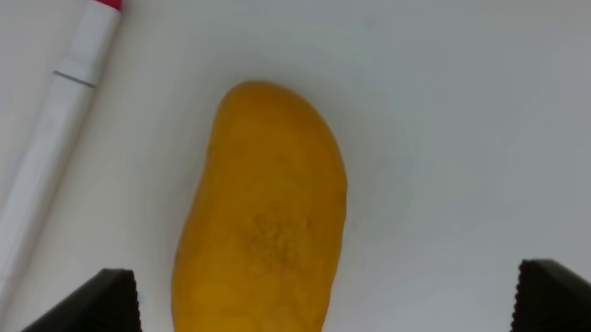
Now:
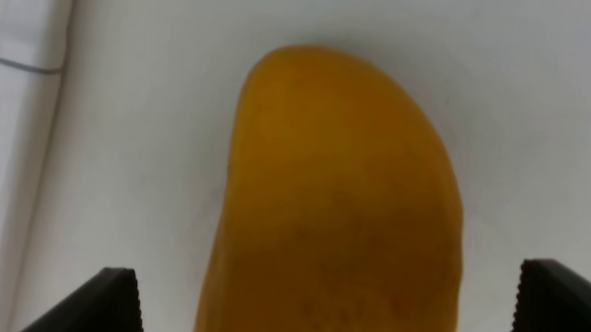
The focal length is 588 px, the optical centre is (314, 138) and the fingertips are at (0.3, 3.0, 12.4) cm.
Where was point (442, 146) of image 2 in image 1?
[336, 143]
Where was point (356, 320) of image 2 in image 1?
[286, 228]
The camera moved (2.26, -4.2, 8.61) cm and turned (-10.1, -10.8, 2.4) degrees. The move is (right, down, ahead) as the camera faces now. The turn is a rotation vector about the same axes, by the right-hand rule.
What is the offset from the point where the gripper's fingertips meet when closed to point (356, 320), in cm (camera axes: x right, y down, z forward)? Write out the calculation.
In image 1: (286, 228)
Lens distortion: small
With the camera's turn undone = (286, 228) rotated by (10.1, 10.8, -2.4) degrees = (399, 122)
Disparity in y = 122 - 320 = -198 px
Pixels from centre = 122 - 138 = -16 px
Depth = (focal length · move down - pixels from centre · move ahead) / disparity = (588 · (-4.2) - (-16) · 8.61) / (-198) = (-2469.6 - (-137.76)) / (-198) = -2331.84 / (-198) = 11.8 cm
Right of the camera = (x - centre x) · depth / focal length = (356 - 314) · 11.8 / 588 = 0.8 cm
Down from the camera = (y - centre y) · depth / focal length = (320 - 138) · 11.8 / 588 = 3.7 cm
Offset = (right, down, depth) - fingertips = (0.8, 3.7, 11.8) - (0.3, 3.0, 12.4) = (0.5, 0.7, -0.6) cm
Between the fingers? yes
